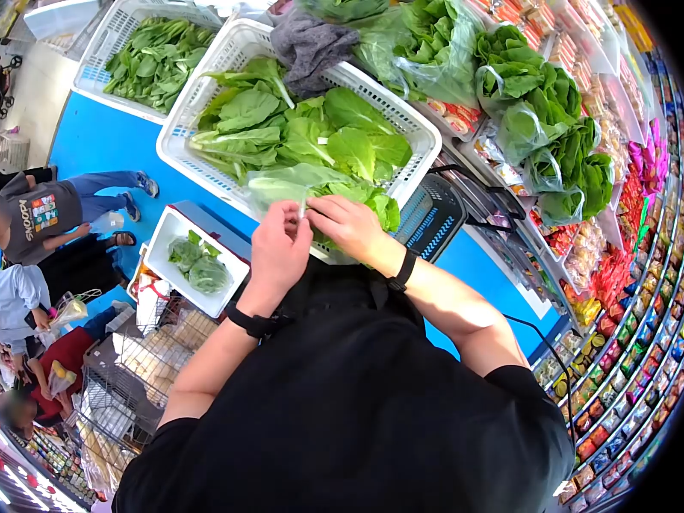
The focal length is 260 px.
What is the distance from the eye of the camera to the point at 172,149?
54.9cm

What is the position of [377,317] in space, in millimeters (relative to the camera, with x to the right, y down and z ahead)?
(60, 101, 423)

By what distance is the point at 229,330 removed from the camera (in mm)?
371

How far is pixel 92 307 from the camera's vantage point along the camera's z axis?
153.0 centimetres

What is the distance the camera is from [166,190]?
1.360 metres

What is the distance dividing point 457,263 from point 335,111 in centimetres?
159.7

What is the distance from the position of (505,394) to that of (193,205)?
1.595 m

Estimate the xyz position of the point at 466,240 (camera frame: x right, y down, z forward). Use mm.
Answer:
(870, -104, 1679)

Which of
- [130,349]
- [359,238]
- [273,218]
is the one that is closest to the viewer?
[273,218]

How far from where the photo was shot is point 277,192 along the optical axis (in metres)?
0.467

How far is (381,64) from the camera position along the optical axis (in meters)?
0.450

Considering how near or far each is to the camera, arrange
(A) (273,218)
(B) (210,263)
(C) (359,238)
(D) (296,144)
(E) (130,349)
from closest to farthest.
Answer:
(A) (273,218), (C) (359,238), (D) (296,144), (E) (130,349), (B) (210,263)

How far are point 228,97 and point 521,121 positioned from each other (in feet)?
2.400

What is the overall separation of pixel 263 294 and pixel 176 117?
0.515 metres

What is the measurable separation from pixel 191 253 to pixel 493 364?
1.508 metres

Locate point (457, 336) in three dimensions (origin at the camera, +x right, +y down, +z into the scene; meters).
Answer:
(0.199, 0.136, 0.402)

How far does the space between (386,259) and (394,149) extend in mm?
392

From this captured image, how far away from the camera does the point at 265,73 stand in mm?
585

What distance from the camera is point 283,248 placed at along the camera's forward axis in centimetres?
37.0

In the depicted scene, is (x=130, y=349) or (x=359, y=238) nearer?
(x=359, y=238)

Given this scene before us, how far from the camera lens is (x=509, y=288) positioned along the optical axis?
1.905m

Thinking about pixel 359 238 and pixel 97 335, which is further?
pixel 97 335

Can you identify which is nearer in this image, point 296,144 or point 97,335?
point 296,144
